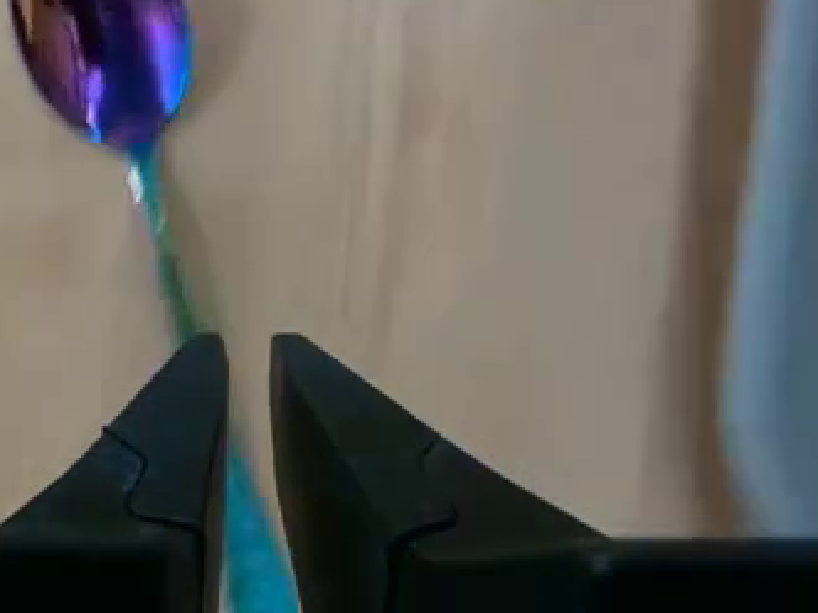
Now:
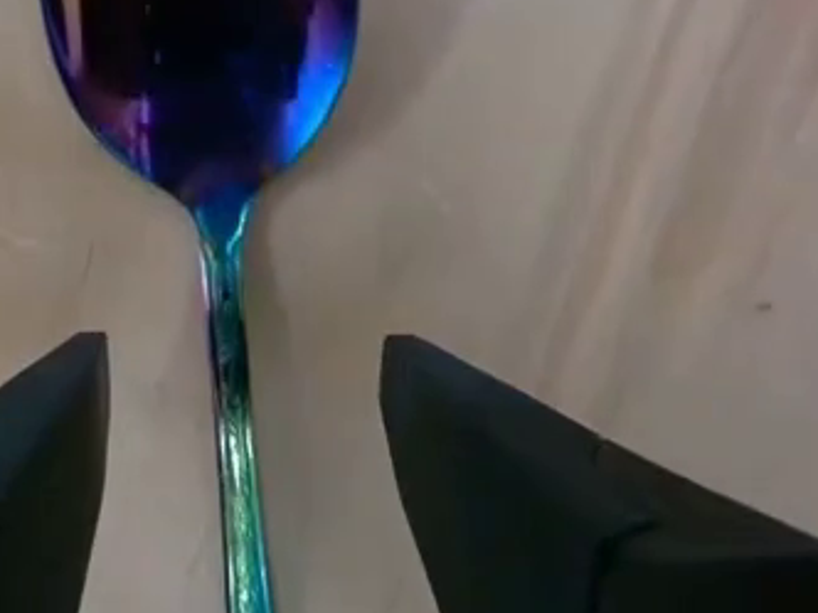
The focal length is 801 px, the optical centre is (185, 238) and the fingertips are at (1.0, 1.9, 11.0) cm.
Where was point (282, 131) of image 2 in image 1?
[161, 98]
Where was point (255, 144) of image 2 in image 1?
[150, 105]
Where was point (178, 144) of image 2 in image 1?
[104, 115]
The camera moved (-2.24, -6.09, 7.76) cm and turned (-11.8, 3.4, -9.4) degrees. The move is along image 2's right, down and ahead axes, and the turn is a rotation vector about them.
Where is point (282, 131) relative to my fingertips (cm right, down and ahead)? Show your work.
Match in image 1: (161, 98)
Lens distortion: small
Without the rotation = (161, 98) rotated by (11.8, -3.4, 9.4) degrees = (149, -87)
Disparity in y = -87 − 131 = -218 px
Pixels from centre = -87 − 238 = -325 px
Depth = (focal length × move down − pixels from centre × move ahead) / disparity = (801 × (-6.09) − (-325) × 7.76) / (-218) = (-4878.09 − (-2522)) / (-218) = -2356.09 / (-218) = 10.8 cm
Right of the camera = (x − centre x) × depth / focal length = (282 − 185) × 10.8 / 801 = 1.3 cm
Down from the camera = (y − centre y) × depth / focal length = (131 − 238) × 10.8 / 801 = -1.4 cm
Offset = (right, down, depth) − fingertips = (1.3, -1.4, 10.8) − (1.0, 1.9, 11.0) = (0.3, -3.3, -0.2) cm
Between the fingers? no
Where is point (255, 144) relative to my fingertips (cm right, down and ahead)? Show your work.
Match in image 1: (150, 105)
Lens distortion: small
Without the rotation = (150, 105) rotated by (11.8, -3.4, 9.4) degrees = (137, -82)
Disparity in y = -82 − 144 = -226 px
Pixels from centre = -82 − 238 = -320 px
Depth = (focal length × move down − pixels from centre × move ahead) / disparity = (801 × (-6.09) − (-320) × 7.76) / (-226) = (-4878.09 − (-2483.2)) / (-226) = -2394.89 / (-226) = 10.6 cm
Right of the camera = (x − centre x) × depth / focal length = (255 − 185) × 10.6 / 801 = 0.9 cm
Down from the camera = (y − centre y) × depth / focal length = (144 − 238) × 10.6 / 801 = -1.2 cm
Offset = (right, down, depth) − fingertips = (0.9, -1.2, 10.6) − (1.0, 1.9, 11.0) = (-0.1, -3.1, -0.4) cm
Between the fingers? no
